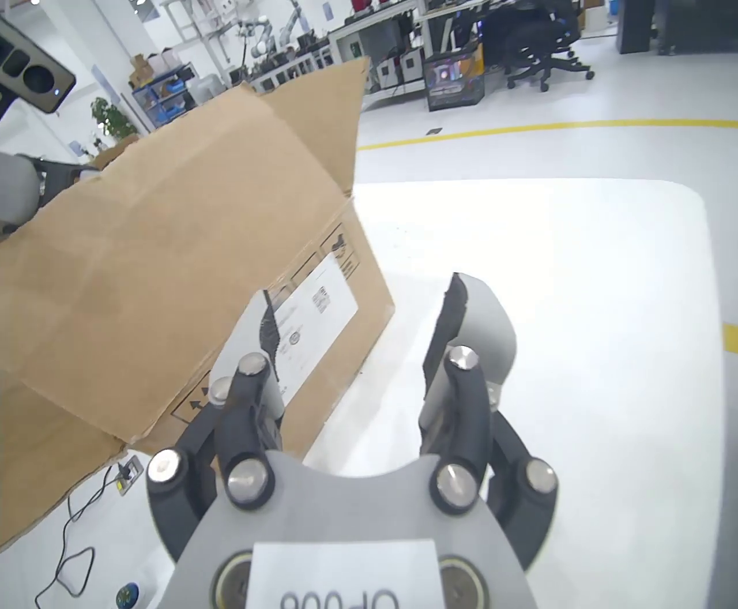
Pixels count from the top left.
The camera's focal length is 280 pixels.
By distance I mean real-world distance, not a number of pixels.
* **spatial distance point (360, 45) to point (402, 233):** 3.65 m
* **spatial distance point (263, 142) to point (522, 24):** 3.25 m
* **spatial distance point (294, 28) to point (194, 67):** 2.06 m
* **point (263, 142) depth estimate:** 0.20 m
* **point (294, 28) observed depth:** 4.56 m
